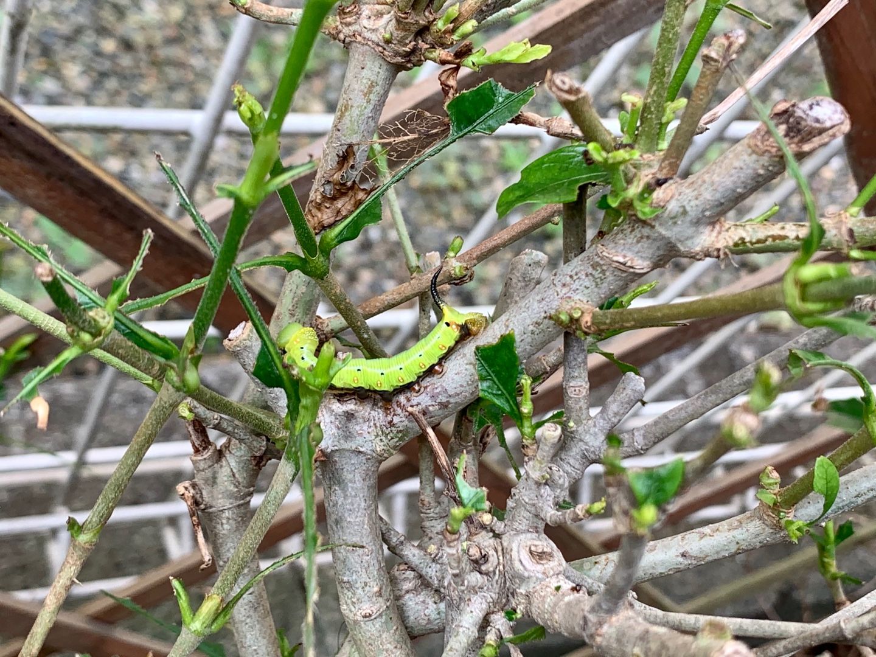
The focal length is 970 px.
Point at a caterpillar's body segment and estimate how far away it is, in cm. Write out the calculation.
Position in the image: (392, 365)
Opposite edges: (288, 364), (483, 328)
Size in the image = sqrt((483 - 288)**2 + (364 - 328)**2) = 198 px
True size ~ 5.2 cm
Distance from the camera = focal length * true size / size in the image = 970 * 5.2 / 198 = 25.5 cm
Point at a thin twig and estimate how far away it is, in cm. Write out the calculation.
Position in the image: (449, 272)
Opposite edges: (328, 331), (561, 208)
Size in the image = sqrt((561 - 328)**2 + (331 - 208)**2) = 263 px
True size ~ 7.2 cm
Distance from the camera = focal length * true size / size in the image = 970 * 7.2 / 263 = 26.6 cm
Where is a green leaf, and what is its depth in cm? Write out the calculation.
Position in the image: (463, 123)
Opposite edges: (319, 246), (535, 87)
Size in the image = sqrt((535 - 319)**2 + (246 - 87)**2) = 268 px
True size ~ 6.3 cm
Distance from the camera = focal length * true size / size in the image = 970 * 6.3 / 268 = 22.8 cm
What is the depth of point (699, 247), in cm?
21.1
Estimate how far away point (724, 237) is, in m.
0.209
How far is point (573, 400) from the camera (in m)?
0.241
